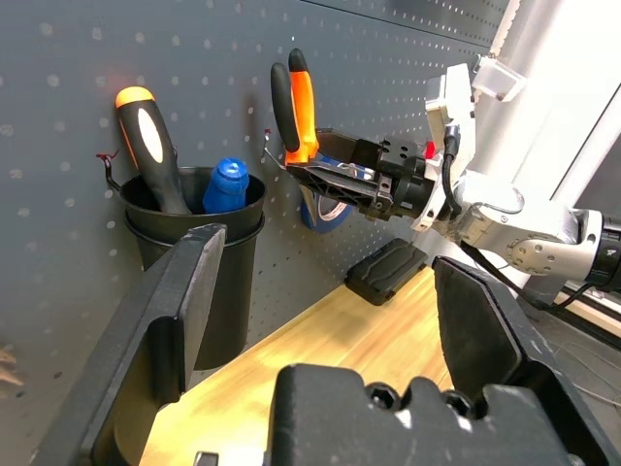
(1) Give me a length estimate for the orange-handled pliers.
A: 21.6 cm
B: 8.6 cm
C: 34.1 cm
D: 13.6 cm
Solution: B: 8.6 cm
(2) Distance between the orange-handled pliers at 292,86 and the blue tape roll at 333,213 please
A: 203.5 cm
B: 94.7 cm
C: 44.1 cm
D: 20.5 cm
Solution: D: 20.5 cm
